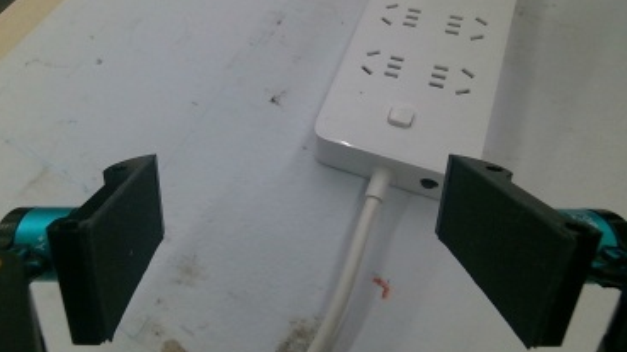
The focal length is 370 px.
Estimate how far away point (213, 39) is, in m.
0.294
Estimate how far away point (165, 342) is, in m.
0.190
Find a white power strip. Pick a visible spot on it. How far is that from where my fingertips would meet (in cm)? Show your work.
Where the fingertips would meet: at (298, 196), depth ≈ 11.4 cm
White power strip: at (405, 113), depth ≈ 19.8 cm
Ahead = object depth - fingertip depth = 19.8 - 11.4 = 8.4 cm
Right of the fingertips ≈ 6.5 cm
Down from the fingertips ≈ -3.9 cm
Total distance = √(ahead² + right² + down²) = √(8.4² + 6.5² + (-3.9)²) = 11.3 cm
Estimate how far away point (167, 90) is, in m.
0.274
